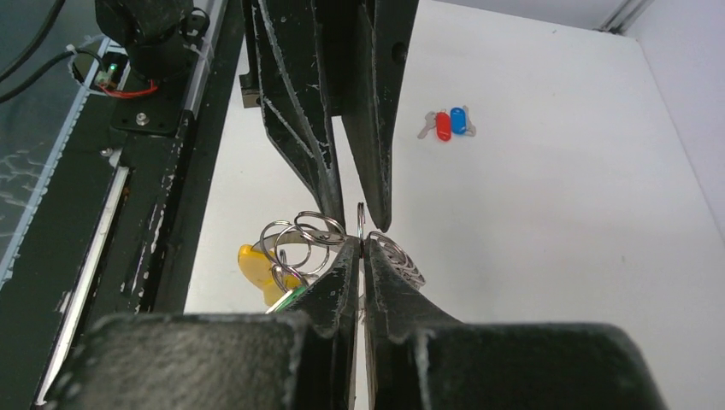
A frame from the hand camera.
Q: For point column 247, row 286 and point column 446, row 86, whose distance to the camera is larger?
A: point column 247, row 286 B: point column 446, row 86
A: B
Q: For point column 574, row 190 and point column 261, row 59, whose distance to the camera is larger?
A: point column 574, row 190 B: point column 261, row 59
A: A
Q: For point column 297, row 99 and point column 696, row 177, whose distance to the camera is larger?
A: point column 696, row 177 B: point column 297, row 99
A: A
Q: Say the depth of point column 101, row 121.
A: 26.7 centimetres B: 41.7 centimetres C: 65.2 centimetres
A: B
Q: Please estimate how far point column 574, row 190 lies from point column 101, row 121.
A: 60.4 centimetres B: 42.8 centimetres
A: A
